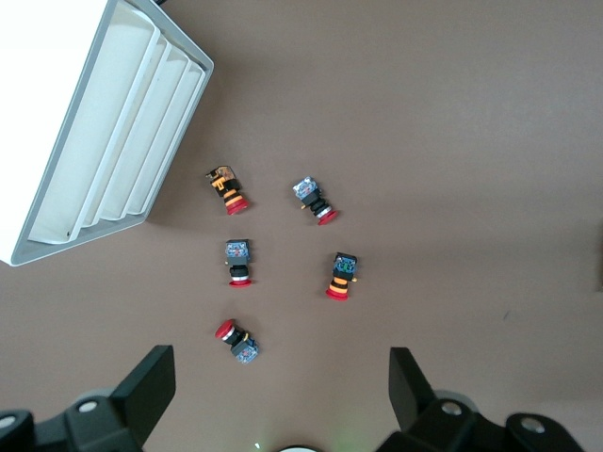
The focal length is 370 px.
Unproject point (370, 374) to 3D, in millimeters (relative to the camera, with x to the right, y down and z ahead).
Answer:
(121, 263, 664)

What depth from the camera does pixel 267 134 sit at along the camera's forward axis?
592 mm

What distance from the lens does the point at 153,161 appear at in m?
0.55

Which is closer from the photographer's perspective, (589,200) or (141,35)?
(141,35)

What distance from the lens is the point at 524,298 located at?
63.2 centimetres

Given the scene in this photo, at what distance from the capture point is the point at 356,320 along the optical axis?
25.43 inches

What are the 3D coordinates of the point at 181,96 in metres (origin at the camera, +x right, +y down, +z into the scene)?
(-0.183, -0.199, 0.541)

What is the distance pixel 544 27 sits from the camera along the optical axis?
1.821ft

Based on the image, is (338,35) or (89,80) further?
(338,35)

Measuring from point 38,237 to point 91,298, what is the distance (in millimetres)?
316

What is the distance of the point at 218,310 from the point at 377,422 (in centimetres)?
36.5

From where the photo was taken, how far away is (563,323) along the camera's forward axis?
63.9cm

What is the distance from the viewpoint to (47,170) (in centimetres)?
33.6

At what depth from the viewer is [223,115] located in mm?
588

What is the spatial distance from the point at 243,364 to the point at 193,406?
0.431ft

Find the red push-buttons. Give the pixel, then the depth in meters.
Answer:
(240, 344), 0.639 meters

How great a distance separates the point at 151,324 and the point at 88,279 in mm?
137

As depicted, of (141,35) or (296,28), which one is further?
(296,28)
